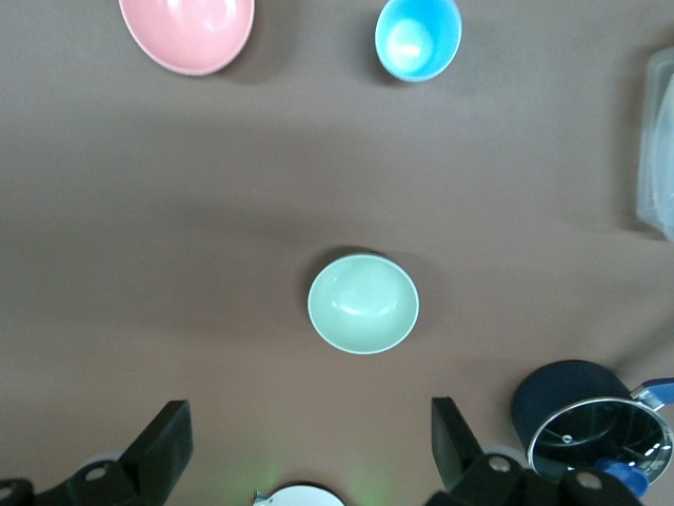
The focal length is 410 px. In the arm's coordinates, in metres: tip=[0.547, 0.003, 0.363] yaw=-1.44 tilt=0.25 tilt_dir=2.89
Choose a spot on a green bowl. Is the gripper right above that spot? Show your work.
Green bowl: pixel (363, 299)
Where the gripper would land: (354, 204)
Offset right in the image ≈ 0.012 m
Offset up in the image ≈ -0.130 m
Image right, in the arm's axes = (cos(yaw), sin(yaw)) = (cos(-1.44), sin(-1.44)) = (0.130, -0.991)
Image up, in the arm's axes = (-sin(yaw), cos(yaw)) = (0.991, 0.130)
Move = offset right · image right + offset up · image up = 0.012 · (0.130, -0.991) + (-0.130) · (0.991, 0.130) = (-0.127, -0.029) m
Target = tip + move = (0.547, 0.003) + (-0.127, -0.029) = (0.420, -0.026) m
Distance to move = √((-0.127)² + (-0.029)²) = 0.130 m
Lined up (within 0.02 m)? 0.130 ≥ 0.02, so no
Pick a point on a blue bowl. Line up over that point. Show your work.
Blue bowl: pixel (417, 34)
Where the gripper would land: (354, 204)
Offset right in the image ≈ 0.066 m
Offset up in the image ≈ 0.184 m
Image right, in the arm's axes = (cos(yaw), sin(yaw)) = (cos(-1.44), sin(-1.44)) = (0.130, -0.991)
Image up, in the arm's axes = (-sin(yaw), cos(yaw)) = (0.991, 0.130)
Move = offset right · image right + offset up · image up = 0.066 · (0.130, -0.991) + 0.184 · (0.991, 0.130) = (0.191, -0.041) m
Target = tip + move = (0.547, 0.003) + (0.191, -0.041) = (0.738, -0.038) m
Distance to move = √(0.191² + (-0.041)²) = 0.195 m
Lined up to begin with (within 0.02 m)? 0.195 ≥ 0.02, so no
